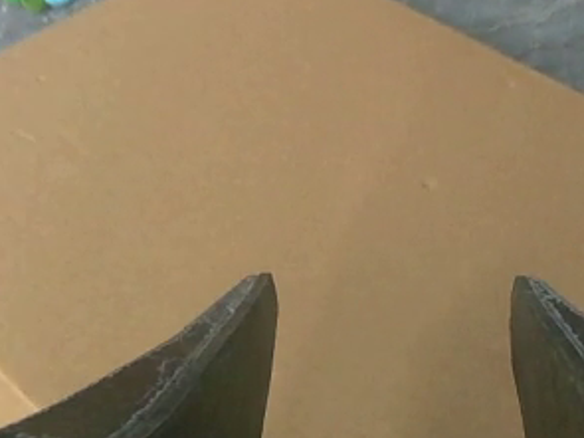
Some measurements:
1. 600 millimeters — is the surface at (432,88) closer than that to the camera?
yep
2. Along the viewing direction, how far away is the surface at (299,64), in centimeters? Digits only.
27.3
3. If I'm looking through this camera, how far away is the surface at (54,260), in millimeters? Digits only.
220
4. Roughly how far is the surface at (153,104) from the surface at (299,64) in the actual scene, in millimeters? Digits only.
52
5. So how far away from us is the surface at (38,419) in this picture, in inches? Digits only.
3.5
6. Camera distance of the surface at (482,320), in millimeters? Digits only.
204
